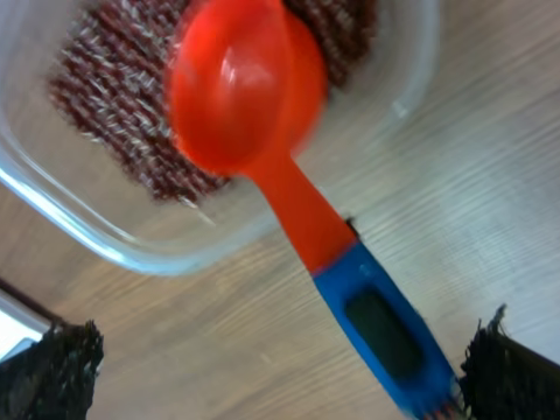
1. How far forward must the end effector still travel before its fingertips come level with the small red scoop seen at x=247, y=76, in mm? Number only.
66
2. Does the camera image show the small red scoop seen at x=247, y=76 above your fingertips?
yes
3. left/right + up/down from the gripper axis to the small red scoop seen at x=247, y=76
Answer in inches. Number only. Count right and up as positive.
-0.6, 2.3
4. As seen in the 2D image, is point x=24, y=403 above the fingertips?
no
